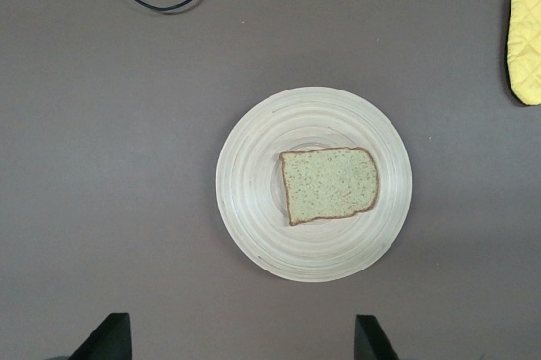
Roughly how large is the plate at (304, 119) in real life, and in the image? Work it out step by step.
Real span ~ 30.5 cm
Edge pixels: (216, 184), (411, 184)
Apparent span = 411 - 216 = 195 px
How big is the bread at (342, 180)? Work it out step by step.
Real span ~ 14.5 cm
Edge pixels: (285, 189), (378, 175)
Apparent span = sqrt((378 - 285)**2 + (189 - 175)**2) = 94 px
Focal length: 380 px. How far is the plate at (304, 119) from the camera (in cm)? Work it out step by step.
Distance from the camera = focal length * real span / apparent span = 380 * 30.5 / 195 = 59.4 cm
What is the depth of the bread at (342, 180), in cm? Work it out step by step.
Distance from the camera = focal length * real span / apparent span = 380 * 14.5 / 94 = 58.6 cm
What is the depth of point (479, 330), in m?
0.629
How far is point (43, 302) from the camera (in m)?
0.643
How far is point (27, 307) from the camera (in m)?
0.644
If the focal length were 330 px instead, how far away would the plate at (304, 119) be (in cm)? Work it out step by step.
Distance from the camera = focal length * real span / apparent span = 330 * 30.5 / 195 = 51.6 cm
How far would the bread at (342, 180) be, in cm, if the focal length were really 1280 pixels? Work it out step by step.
Distance from the camera = focal length * real span / apparent span = 1280 * 14.5 / 94 = 197.4 cm
